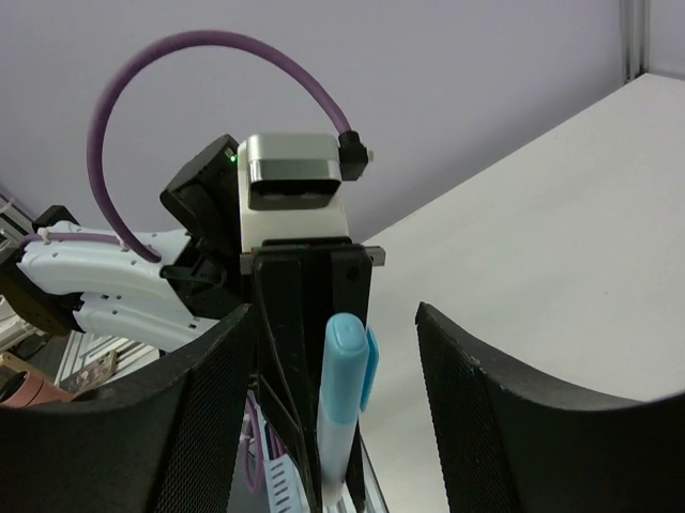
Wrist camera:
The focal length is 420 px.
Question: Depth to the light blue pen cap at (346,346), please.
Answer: 14.5 cm.

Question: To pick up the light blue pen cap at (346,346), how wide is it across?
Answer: 1.7 cm.

